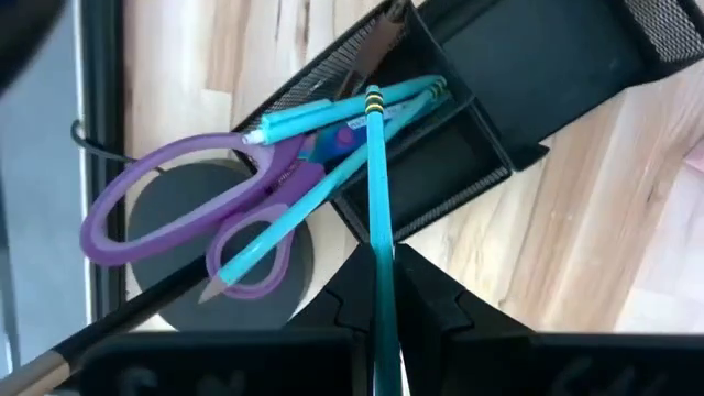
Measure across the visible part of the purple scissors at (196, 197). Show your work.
True span ~ 4.8 cm
Endpoints: (154, 150), (231, 236)
Span in the image = sqrt((231 - 154)**2 + (236 - 150)**2) = 115 px
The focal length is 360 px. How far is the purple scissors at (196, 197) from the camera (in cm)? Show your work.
Distance from the camera = focal length * true span / span in the image = 360 * 4.8 / 115 = 15.0 cm
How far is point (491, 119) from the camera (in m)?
0.232
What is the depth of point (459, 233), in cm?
25.6
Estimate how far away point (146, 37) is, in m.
0.266
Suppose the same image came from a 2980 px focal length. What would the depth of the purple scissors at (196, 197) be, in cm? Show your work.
Distance from the camera = focal length * true span / span in the image = 2980 * 4.8 / 115 = 124.4 cm
